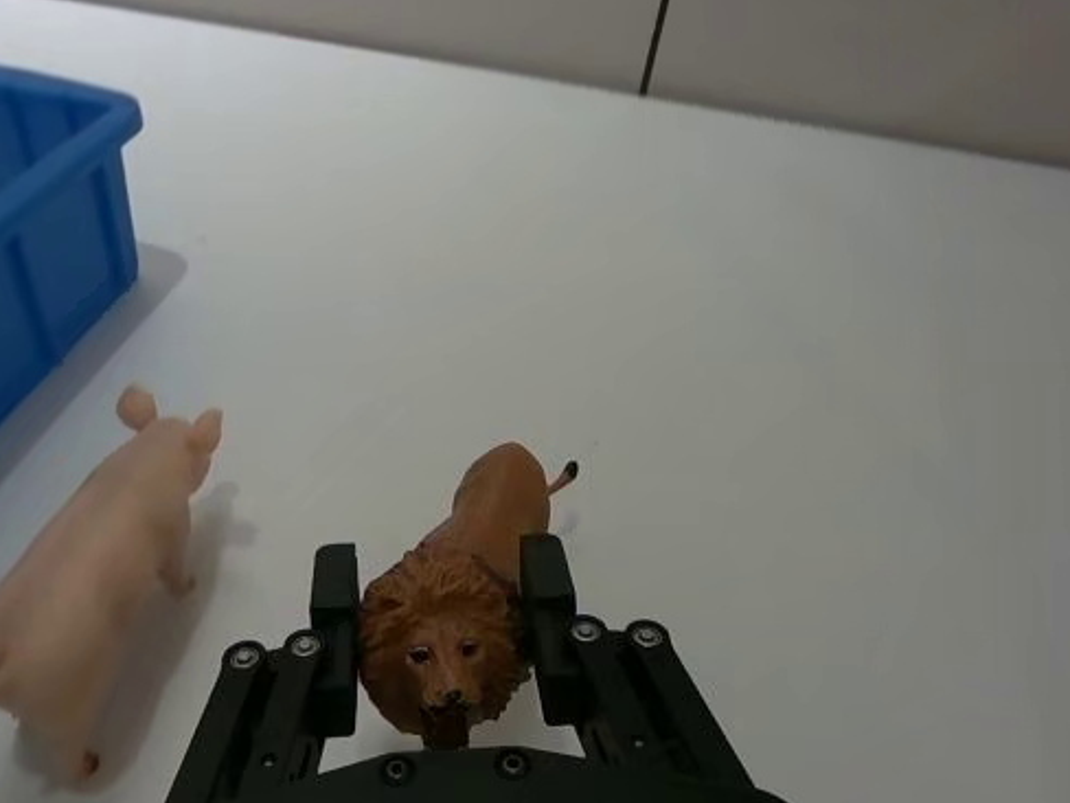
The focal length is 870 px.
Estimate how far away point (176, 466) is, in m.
0.224
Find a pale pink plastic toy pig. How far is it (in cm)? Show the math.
Pixel: (101, 580)
Edge pixels: (20, 723), (178, 420)
Span in the image = √((178 - 20)² + (723 - 420)²) = 342 px
True span ≈ 8.2 cm
Depth = focal length · true span / span in the image = 870 · 8.2 / 342 = 20.9 cm
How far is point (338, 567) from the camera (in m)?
0.164
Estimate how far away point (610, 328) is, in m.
0.343
